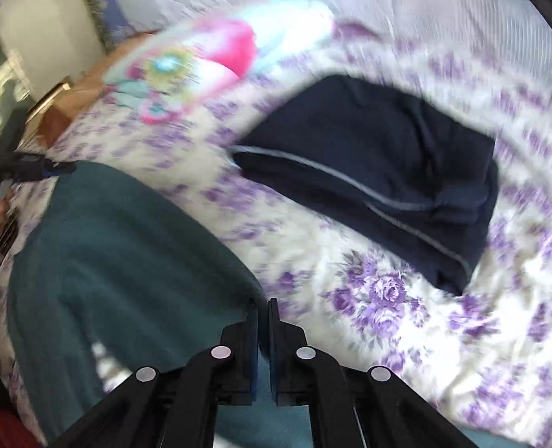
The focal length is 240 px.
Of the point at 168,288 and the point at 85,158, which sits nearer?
the point at 168,288

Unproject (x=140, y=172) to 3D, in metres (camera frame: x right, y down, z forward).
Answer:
(-0.170, -0.068, 0.267)

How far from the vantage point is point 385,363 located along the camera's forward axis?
0.135 m

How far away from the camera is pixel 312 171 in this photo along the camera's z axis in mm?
202

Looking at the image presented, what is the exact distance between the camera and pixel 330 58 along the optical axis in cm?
37.2

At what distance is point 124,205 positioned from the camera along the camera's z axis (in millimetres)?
198

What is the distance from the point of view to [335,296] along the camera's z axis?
0.167 metres

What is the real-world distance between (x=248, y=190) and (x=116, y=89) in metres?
0.441

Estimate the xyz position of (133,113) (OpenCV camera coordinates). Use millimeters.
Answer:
(-273, -225, 378)

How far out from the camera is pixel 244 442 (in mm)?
100

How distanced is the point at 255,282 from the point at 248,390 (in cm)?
9.4

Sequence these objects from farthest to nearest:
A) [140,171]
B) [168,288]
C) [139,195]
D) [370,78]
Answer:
[370,78]
[140,171]
[139,195]
[168,288]

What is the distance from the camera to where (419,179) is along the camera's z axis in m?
0.183

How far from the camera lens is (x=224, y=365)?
0.065 m

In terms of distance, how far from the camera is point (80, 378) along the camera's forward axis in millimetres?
124

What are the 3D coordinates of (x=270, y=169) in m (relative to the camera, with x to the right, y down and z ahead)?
(-0.005, -0.051, 0.222)

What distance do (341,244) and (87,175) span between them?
30.4 centimetres

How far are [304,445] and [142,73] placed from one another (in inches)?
17.14

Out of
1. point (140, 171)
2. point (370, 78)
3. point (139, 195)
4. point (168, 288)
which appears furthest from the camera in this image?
point (370, 78)

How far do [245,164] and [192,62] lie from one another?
0.632 feet

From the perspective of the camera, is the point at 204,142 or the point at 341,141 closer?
the point at 341,141

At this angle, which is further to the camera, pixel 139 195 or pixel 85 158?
pixel 85 158

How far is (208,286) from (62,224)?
0.208m
